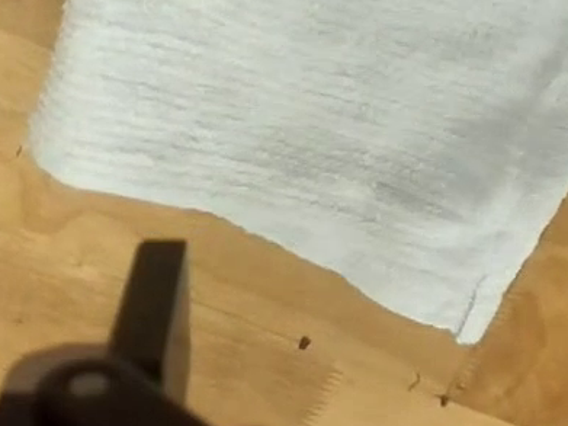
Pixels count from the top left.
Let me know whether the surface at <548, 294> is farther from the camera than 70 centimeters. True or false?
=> False.
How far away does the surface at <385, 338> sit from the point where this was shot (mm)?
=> The surface at <385, 338> sits about 442 millimeters away.
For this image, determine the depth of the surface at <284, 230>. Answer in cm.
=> Approximately 40.3 centimeters.
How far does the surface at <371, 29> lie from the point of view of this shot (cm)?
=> 37.2 centimeters, roughly.
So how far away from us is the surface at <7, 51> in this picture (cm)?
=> The camera is 38.1 centimeters from the surface at <7, 51>.
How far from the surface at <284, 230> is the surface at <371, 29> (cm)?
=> Around 8.4 centimeters, point to point.
